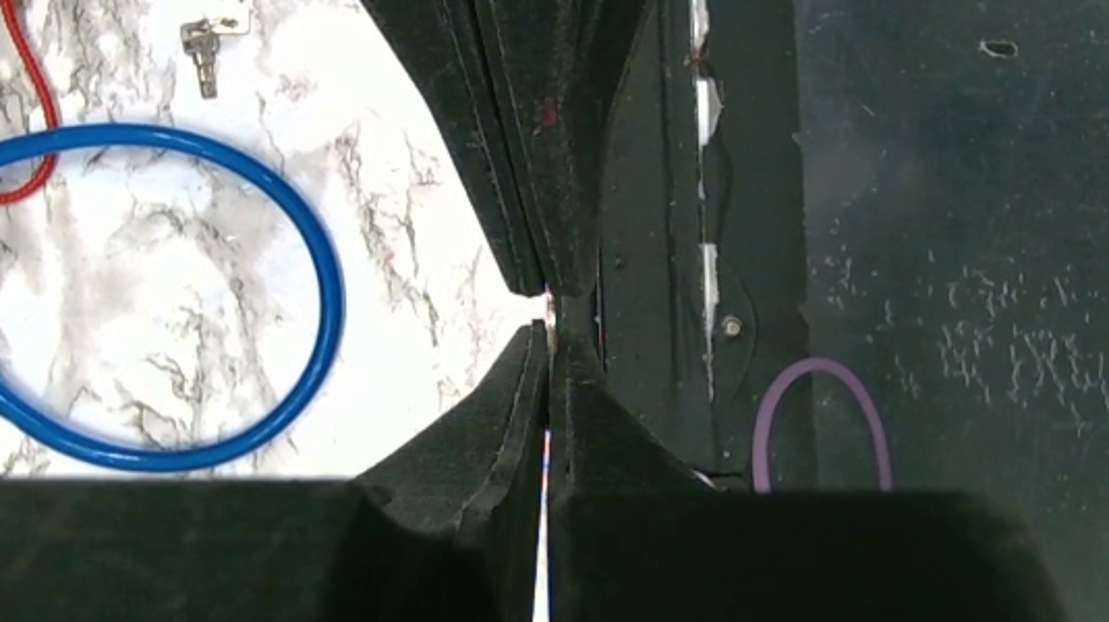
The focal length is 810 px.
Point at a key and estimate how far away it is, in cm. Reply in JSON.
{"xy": [197, 36], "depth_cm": 43.5}
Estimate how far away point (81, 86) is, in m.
0.43
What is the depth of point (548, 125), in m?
0.11
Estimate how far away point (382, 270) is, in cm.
44.9
